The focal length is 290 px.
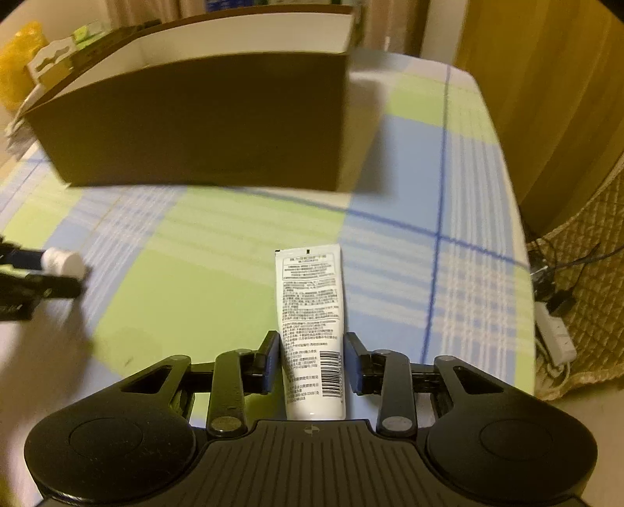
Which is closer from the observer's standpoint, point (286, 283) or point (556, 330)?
point (286, 283)

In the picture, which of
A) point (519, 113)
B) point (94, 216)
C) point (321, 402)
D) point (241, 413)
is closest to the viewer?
point (241, 413)

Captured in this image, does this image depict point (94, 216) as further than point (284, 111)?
Yes

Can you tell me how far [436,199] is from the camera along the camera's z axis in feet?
0.74

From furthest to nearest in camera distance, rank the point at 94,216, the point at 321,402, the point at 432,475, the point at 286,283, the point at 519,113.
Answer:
1. the point at 519,113
2. the point at 94,216
3. the point at 286,283
4. the point at 321,402
5. the point at 432,475

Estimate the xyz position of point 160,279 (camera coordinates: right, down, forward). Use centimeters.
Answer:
(-10.8, 0.7, 18.9)

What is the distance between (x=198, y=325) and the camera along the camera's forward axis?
17.2cm

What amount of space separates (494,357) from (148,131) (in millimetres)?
299

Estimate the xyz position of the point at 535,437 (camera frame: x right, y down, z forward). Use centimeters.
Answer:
(4.9, 3.7, 4.1)

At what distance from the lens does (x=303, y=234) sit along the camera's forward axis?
207 millimetres

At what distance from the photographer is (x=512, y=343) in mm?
161

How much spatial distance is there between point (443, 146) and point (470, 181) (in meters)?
0.05

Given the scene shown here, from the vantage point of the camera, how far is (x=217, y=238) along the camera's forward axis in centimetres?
20.7

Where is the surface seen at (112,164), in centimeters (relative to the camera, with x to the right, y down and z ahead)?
(-19.0, -10.1, 21.8)

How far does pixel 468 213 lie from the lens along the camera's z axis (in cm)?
21.8

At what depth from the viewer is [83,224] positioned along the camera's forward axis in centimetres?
22.0

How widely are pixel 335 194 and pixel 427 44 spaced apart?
104.1cm

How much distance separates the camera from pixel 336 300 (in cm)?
15.1

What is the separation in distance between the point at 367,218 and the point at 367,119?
14.6 centimetres

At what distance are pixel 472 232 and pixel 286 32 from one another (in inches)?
13.00

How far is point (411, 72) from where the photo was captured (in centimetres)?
36.9

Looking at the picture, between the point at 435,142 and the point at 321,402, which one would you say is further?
the point at 435,142

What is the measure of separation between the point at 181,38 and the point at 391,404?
1.560 ft
